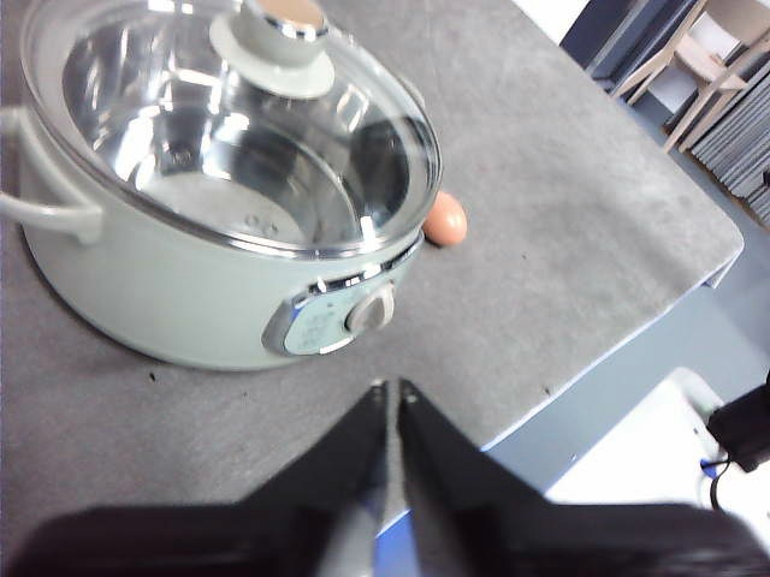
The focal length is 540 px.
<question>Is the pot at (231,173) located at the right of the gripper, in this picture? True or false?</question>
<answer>False.</answer>
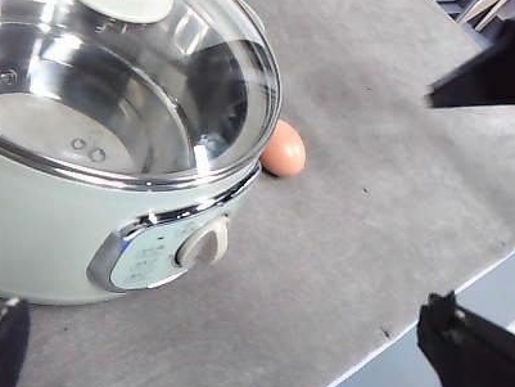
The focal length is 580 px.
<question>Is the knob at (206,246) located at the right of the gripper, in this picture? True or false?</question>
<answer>False.</answer>
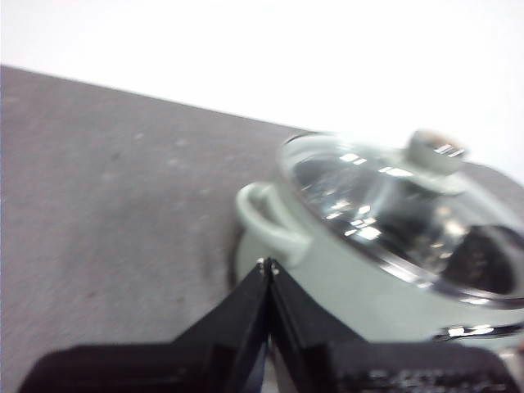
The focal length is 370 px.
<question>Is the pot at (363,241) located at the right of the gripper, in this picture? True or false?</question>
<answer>True.</answer>
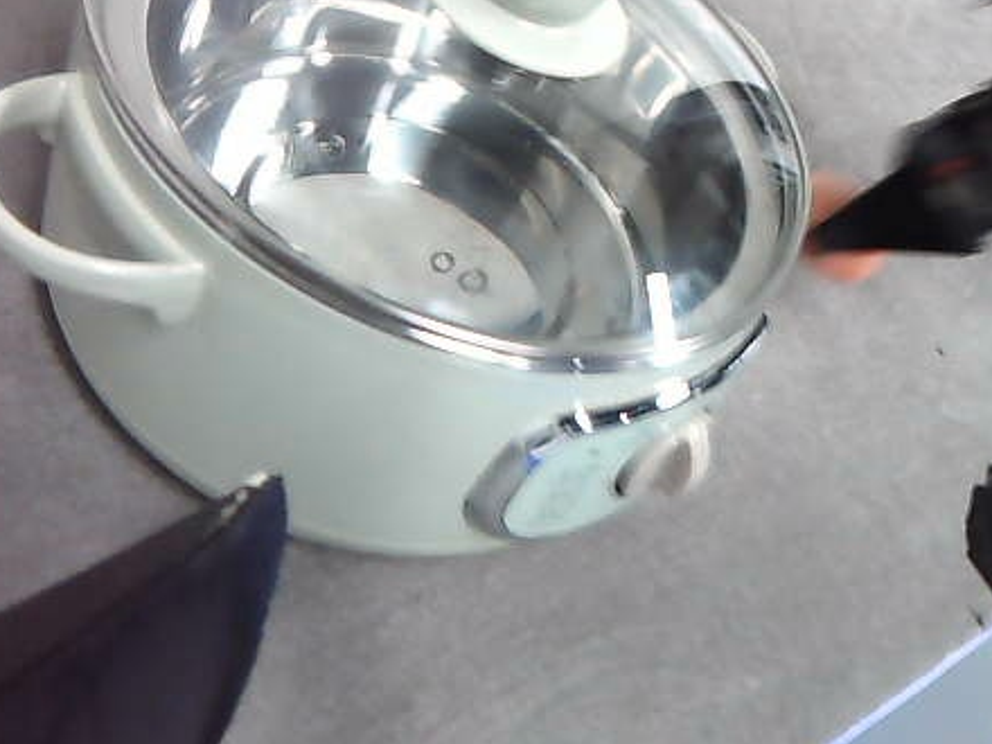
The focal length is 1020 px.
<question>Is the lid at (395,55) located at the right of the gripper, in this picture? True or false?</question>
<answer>False.</answer>
